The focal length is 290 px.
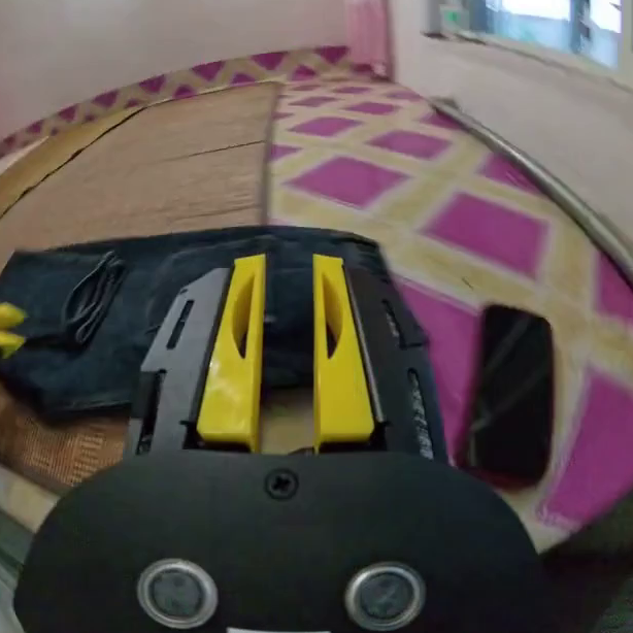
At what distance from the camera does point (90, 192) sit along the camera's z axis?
1.732ft

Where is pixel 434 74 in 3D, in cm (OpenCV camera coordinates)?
(43.1, -78.8, 72.0)

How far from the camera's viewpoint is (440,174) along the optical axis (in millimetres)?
463

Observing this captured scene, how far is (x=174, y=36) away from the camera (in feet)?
3.097

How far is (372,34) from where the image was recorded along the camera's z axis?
34.81 inches

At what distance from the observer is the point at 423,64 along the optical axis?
2.486 ft

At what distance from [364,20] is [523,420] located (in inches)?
59.56

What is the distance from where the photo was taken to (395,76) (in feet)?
3.304

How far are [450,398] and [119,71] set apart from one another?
2061 millimetres

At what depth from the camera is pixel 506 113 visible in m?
0.492

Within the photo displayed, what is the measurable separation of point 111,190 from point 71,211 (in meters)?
0.109

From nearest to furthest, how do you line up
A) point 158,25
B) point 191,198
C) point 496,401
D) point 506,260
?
1. point 496,401
2. point 506,260
3. point 191,198
4. point 158,25

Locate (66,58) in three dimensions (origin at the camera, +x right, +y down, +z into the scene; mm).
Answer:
(-1496, -1470, 835)

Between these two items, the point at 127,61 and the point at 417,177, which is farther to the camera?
the point at 127,61

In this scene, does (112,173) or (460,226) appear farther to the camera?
(112,173)

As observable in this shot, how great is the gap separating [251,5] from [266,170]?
1345mm

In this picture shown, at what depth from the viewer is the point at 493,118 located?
54.4 centimetres

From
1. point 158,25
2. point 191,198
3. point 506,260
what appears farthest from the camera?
point 158,25

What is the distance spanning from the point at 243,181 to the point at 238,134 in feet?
0.999

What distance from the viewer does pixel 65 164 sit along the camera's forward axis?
0.704 metres

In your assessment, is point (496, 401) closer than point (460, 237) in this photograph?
Yes

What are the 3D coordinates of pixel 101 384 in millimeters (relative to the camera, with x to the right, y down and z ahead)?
(-208, 76, 237)

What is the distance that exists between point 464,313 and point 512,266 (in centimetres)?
11.5
